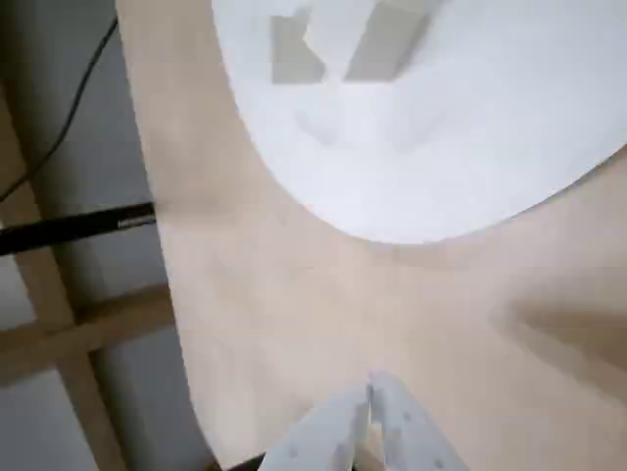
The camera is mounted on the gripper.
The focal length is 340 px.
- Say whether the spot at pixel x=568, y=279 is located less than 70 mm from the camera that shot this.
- Nope
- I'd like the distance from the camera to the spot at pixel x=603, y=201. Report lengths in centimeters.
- Its depth is about 9 cm.
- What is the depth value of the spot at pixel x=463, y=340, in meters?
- 0.13 m from the camera.
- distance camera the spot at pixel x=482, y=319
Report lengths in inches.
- Close to 5 in.
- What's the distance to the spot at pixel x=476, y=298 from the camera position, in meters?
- The depth is 0.12 m.
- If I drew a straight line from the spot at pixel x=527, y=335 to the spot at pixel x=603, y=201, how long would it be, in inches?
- Looks like 2 in.
